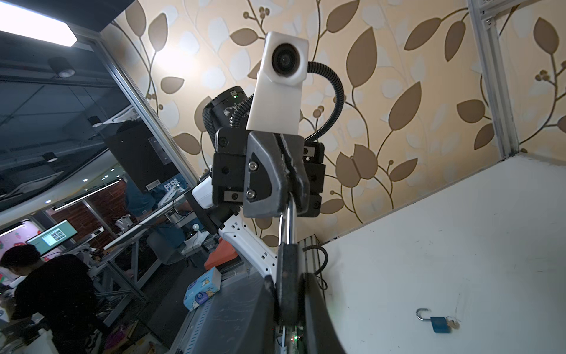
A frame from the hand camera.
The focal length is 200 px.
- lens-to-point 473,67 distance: 24.3 in
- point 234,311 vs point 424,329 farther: point 234,311
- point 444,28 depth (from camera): 23.2 in
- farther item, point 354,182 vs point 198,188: point 354,182
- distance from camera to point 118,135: 28.7 in
